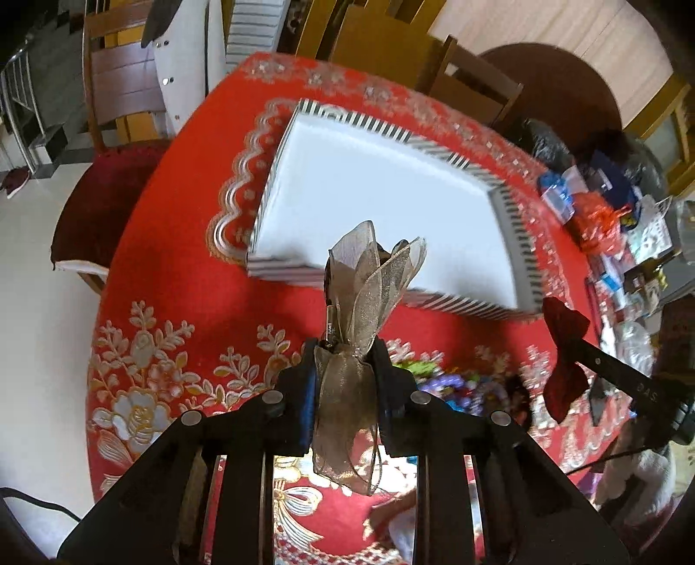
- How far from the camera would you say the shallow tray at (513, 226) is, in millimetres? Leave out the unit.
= 327
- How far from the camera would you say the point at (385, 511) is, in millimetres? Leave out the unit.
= 153
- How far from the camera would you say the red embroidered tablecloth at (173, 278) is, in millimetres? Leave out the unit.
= 176
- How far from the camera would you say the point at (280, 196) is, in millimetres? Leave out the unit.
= 234
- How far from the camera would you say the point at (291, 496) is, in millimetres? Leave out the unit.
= 140
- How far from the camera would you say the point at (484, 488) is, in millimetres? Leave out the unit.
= 48
